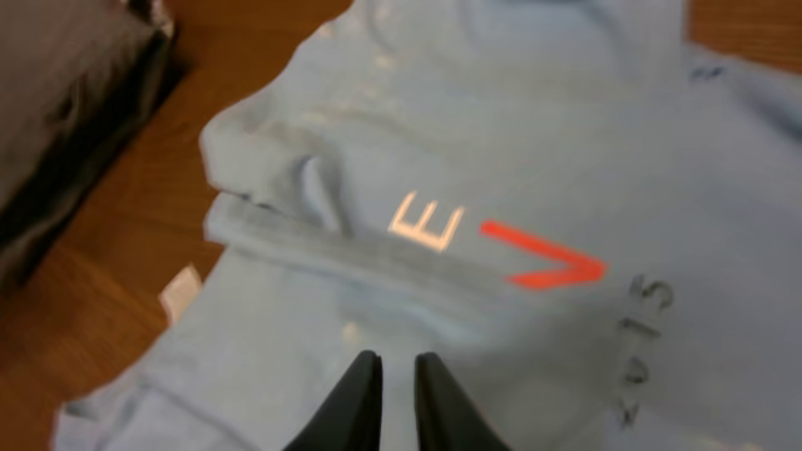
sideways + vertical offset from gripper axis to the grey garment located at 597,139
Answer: right by 9.3 centimetres, then up by 2.8 centimetres
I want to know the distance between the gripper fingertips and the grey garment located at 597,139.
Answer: roughly 15.4 centimetres
